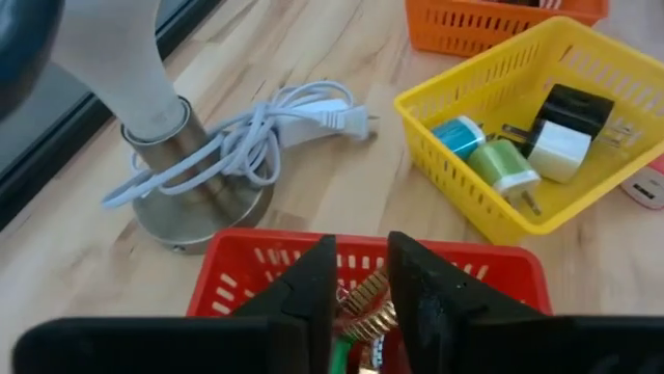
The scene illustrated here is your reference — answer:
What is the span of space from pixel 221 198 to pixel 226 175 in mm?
16

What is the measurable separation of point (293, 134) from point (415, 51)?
6.47 inches

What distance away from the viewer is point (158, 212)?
228mm

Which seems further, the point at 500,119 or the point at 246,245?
the point at 500,119

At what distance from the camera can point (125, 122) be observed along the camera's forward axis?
0.17 m

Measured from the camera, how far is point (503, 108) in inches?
10.55

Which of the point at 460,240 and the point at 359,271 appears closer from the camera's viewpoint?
the point at 359,271

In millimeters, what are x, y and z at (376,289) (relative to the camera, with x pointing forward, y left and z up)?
(156, -19, -46)

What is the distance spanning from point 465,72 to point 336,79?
125 millimetres

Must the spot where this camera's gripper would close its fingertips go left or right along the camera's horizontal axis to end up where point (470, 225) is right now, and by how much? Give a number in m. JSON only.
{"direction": "right", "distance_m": 0.078}

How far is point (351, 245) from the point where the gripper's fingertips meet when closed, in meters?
0.05

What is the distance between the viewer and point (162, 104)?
0.17 m

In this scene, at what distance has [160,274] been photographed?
0.22 m

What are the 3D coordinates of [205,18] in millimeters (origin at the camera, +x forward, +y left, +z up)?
(398, 153, 205)

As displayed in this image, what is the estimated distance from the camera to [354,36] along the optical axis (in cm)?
34.7

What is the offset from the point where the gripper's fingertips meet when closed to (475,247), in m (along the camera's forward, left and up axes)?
(0.043, -0.054, -0.007)

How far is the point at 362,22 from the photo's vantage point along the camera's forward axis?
1.183 feet

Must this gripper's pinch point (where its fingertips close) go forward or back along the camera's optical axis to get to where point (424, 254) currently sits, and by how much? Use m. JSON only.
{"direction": "back", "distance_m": 0.021}

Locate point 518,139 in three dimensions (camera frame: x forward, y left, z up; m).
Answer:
(0.243, -0.134, 0.037)

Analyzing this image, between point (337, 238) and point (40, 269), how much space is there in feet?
0.72

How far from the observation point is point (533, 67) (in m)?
0.26

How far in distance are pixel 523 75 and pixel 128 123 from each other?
273 mm

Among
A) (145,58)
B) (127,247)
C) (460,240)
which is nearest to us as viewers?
(145,58)

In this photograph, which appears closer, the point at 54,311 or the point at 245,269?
the point at 245,269

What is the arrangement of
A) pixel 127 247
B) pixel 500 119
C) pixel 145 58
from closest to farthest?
pixel 145 58, pixel 127 247, pixel 500 119

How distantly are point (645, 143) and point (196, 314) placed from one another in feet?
0.94

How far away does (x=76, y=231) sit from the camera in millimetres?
246
